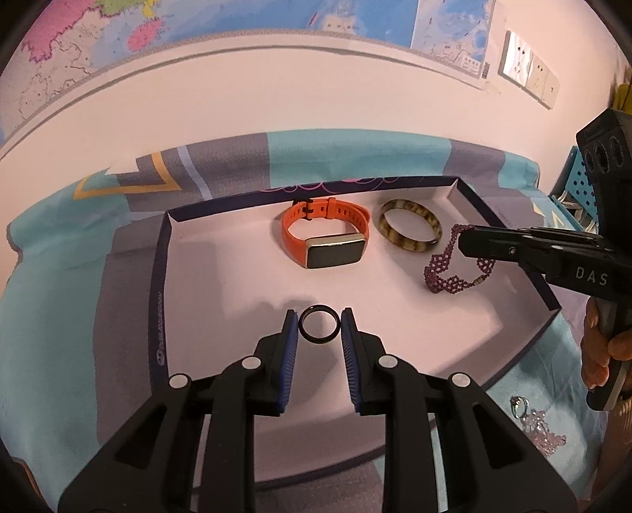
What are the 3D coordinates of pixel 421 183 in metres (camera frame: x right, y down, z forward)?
(0.107, -0.074, 0.226)

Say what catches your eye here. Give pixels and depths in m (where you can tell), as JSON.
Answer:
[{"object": "mottled bangle", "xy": [411, 228]}, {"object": "tray", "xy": [221, 284], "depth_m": 0.157}, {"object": "orange watch", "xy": [328, 233]}, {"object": "black ring", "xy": [319, 324]}]

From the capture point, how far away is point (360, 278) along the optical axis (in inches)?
6.77

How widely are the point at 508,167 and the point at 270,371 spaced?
52.3 cm

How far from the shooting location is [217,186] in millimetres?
236

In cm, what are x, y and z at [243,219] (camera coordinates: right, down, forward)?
(-6.0, -2.8, 18.9)

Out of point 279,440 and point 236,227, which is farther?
point 236,227

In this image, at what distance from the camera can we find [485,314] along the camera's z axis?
15.9cm

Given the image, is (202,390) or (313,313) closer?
(202,390)

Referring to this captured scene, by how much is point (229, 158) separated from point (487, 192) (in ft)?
1.122

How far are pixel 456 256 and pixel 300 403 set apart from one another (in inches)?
6.95

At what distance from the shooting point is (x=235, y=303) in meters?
0.150

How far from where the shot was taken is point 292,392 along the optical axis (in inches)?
4.66

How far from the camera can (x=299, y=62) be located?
0.599ft

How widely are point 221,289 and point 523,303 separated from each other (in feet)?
0.871

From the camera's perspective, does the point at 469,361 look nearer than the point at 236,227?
Yes

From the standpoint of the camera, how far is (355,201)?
0.213 metres

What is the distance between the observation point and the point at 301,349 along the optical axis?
13.5 centimetres
